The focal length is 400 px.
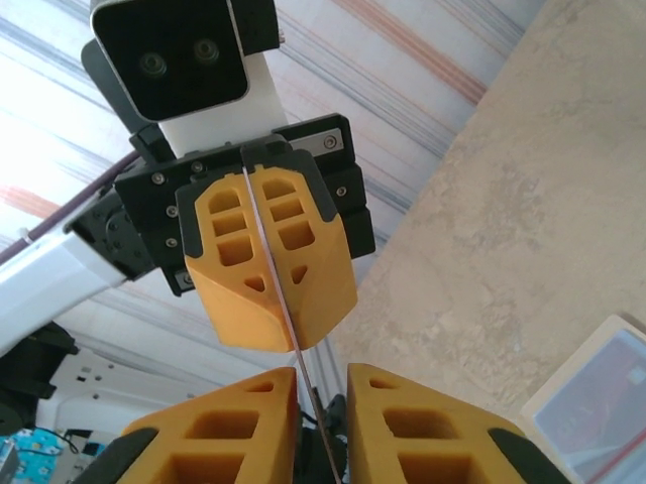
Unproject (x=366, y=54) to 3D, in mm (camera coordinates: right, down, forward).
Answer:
(73, -291, 624)

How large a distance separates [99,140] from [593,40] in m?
0.678

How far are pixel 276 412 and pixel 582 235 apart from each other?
0.369 metres

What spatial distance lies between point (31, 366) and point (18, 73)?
444 mm

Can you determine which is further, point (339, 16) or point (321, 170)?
point (339, 16)

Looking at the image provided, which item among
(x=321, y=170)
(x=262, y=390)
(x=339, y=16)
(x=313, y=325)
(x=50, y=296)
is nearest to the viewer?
(x=262, y=390)

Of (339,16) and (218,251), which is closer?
(218,251)

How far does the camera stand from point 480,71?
2.154ft

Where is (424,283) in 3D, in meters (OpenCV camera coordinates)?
(0.137, 0.058, 0.525)

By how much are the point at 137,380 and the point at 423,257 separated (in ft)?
1.260

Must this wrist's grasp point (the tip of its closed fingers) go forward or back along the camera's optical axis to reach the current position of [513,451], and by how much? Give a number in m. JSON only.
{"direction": "back", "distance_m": 0.036}

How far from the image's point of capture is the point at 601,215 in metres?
0.341

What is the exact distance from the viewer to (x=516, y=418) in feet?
1.055

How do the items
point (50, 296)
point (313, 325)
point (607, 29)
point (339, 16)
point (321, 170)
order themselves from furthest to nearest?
point (339, 16), point (607, 29), point (50, 296), point (321, 170), point (313, 325)

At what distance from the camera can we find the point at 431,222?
578 millimetres

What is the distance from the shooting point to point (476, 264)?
0.452 m

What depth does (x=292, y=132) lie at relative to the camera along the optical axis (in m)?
0.176

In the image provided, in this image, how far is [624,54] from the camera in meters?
0.401

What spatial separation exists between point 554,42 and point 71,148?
0.708 meters

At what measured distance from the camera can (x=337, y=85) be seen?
63.2 cm

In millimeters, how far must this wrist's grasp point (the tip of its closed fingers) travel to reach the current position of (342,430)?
477

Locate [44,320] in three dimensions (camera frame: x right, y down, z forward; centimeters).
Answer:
(-21.3, 6.2, 30.5)

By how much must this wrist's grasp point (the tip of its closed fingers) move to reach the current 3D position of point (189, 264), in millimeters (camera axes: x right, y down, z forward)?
(-39, -27, 22)

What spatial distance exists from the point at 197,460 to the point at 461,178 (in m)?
0.558

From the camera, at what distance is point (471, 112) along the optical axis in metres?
0.679

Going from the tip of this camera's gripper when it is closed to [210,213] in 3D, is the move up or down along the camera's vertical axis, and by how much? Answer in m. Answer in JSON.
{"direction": "up", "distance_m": 0.043}

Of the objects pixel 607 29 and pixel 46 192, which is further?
pixel 46 192
